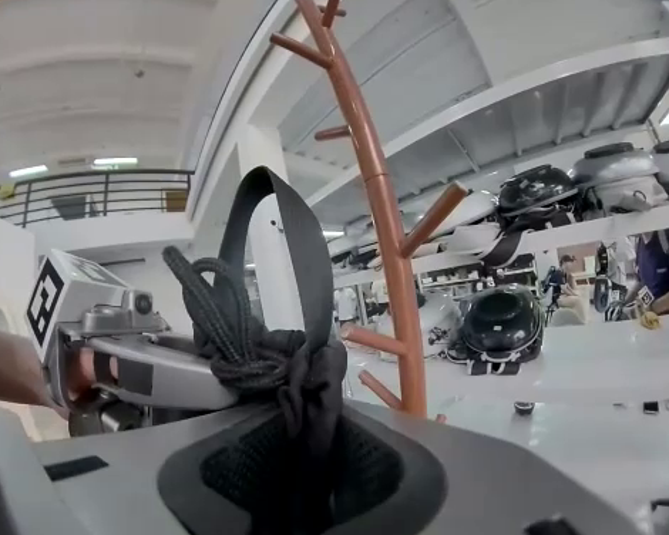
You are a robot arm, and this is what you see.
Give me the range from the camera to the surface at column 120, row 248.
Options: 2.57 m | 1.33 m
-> 2.57 m
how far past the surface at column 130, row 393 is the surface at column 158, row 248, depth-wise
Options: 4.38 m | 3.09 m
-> 3.09 m
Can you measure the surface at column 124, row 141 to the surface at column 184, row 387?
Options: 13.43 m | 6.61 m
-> 6.61 m
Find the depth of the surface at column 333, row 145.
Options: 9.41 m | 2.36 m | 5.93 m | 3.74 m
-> 2.36 m
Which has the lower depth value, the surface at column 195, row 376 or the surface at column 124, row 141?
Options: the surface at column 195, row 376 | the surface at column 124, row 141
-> the surface at column 195, row 376
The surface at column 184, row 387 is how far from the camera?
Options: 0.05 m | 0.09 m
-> 0.09 m
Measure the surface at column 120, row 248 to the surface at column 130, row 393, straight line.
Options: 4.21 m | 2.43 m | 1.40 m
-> 4.21 m
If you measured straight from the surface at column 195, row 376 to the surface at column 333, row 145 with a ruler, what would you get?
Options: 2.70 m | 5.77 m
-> 2.70 m
